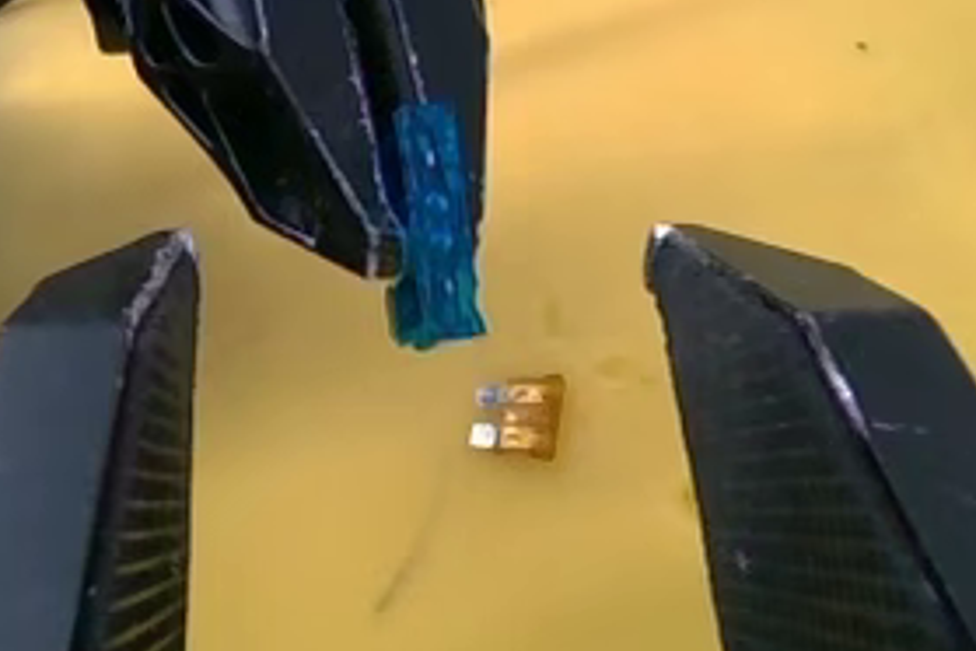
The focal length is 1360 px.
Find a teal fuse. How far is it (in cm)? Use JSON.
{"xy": [432, 229], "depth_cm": 10.7}
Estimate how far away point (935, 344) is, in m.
0.07
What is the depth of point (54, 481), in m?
0.07
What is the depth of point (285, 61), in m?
0.12
